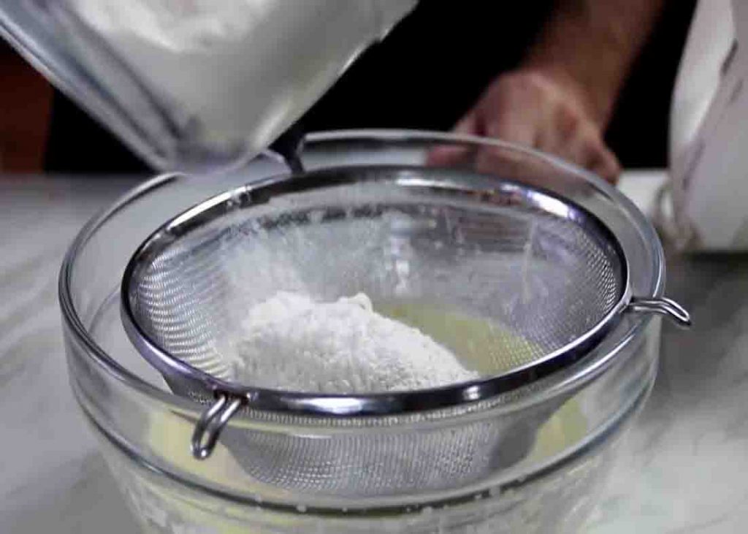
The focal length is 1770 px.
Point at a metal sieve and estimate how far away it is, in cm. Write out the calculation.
Position in the image: (381, 260)
Opposite edges: (126, 327), (678, 305)
Span in the image = √((678 - 126)² + (327 - 305)²) = 552 px
Real span ≈ 23.2 cm
Depth = focal length · real span / span in the image = 1770 · 23.2 / 552 = 74.4 cm
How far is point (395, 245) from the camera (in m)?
0.788
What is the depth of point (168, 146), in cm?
56.3
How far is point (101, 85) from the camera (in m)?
0.565
